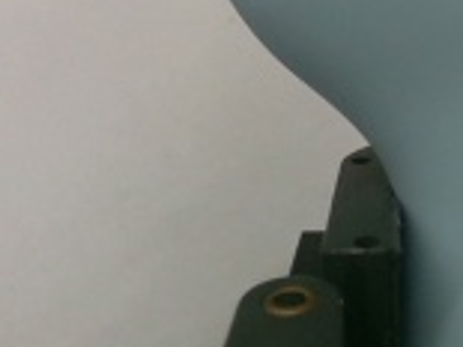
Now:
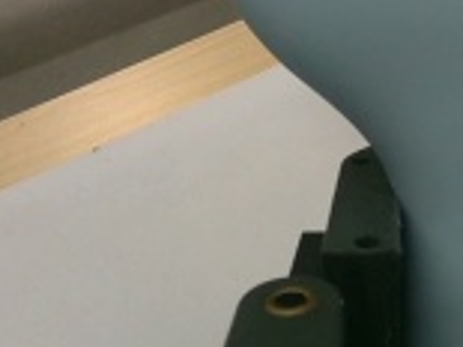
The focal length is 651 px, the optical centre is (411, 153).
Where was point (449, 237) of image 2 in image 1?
moved
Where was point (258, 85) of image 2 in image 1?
out of view
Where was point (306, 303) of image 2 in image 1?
on the gripper
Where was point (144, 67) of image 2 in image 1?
out of view
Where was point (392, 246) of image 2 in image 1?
on the gripper
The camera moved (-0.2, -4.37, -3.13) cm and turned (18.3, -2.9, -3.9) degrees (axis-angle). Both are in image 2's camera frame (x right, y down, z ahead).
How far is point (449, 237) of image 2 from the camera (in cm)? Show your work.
Same point in image 1: it moved, so can't triangulate
Estimated depth: about 8.7 cm
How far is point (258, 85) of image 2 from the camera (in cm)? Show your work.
Same point in image 1: out of view, so can't triangulate
Estimated depth: about 37.1 cm
